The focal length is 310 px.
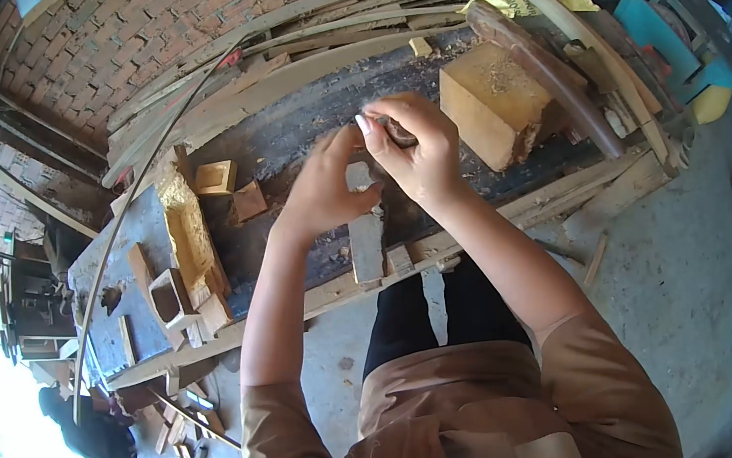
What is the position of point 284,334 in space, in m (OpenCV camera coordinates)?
(-0.088, 0.109, 0.298)

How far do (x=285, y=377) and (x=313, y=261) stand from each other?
0.772ft

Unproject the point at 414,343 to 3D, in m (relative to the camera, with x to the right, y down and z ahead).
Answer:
(0.093, 0.228, 0.573)

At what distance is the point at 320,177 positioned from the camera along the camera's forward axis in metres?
0.284

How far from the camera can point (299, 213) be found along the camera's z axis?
11.19 inches

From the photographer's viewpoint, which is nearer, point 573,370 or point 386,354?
point 573,370

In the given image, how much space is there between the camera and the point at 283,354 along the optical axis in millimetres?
300

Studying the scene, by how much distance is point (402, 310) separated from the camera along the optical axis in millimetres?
679

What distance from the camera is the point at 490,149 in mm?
444

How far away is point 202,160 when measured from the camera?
0.609 meters

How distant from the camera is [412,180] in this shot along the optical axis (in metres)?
0.245

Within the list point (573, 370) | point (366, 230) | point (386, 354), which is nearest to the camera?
point (573, 370)

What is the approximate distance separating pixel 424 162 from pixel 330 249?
0.312m

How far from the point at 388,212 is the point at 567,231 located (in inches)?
38.32

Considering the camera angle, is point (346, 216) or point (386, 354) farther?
point (386, 354)

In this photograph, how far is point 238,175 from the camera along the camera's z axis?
58.5cm

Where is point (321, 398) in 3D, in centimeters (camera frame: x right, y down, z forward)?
(-19.7, 68.6, 110.0)

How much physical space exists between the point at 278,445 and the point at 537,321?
0.302 metres

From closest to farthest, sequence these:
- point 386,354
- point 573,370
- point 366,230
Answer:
point 573,370
point 366,230
point 386,354

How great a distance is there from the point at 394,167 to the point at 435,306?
97.0 centimetres

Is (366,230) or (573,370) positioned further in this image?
(366,230)

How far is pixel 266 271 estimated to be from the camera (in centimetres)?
30.2

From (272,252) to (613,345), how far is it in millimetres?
352
